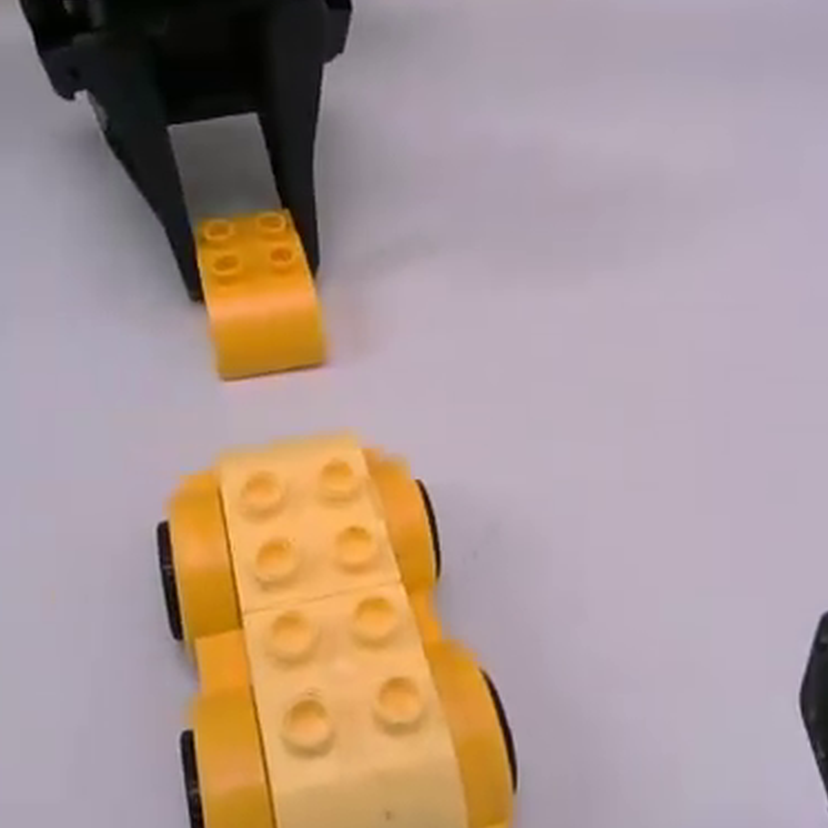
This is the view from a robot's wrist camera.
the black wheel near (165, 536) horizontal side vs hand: left
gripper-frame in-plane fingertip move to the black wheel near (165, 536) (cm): left: 5; down: 5
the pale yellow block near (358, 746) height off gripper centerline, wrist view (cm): down: 5
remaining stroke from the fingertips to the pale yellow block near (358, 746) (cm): 3
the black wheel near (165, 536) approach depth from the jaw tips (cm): 9
